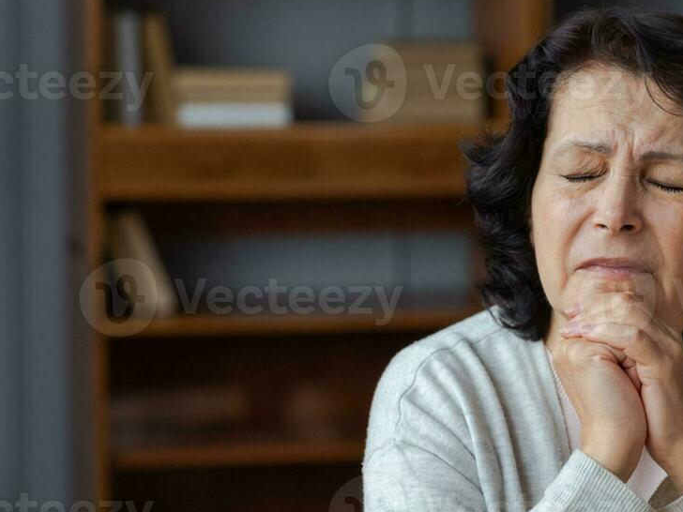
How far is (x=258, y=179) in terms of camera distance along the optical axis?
3646mm

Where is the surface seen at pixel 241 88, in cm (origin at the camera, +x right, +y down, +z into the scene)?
(-24, -40, 367)

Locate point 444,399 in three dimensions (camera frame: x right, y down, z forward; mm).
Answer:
(97, 137, 1428)

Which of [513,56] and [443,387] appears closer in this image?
[443,387]

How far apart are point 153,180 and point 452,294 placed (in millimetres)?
926

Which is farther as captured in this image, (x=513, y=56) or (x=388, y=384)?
(x=513, y=56)

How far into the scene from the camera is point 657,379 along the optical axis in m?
1.26

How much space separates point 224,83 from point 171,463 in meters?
0.92

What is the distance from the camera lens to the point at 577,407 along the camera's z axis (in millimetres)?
1297

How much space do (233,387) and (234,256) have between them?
1.15ft

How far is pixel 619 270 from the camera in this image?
137 centimetres

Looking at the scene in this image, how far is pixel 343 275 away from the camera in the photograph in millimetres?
4099

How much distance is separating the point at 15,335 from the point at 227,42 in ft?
3.11

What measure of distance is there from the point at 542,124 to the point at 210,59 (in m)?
2.61

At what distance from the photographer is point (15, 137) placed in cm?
399

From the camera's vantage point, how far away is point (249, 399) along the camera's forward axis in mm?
4059

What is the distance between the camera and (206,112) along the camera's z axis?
3.66 m

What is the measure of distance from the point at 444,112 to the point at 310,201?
51 centimetres

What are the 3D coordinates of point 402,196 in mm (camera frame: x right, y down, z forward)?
(158, -153, 3898)

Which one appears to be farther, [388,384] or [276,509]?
[276,509]

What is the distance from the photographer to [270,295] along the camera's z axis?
13.3ft
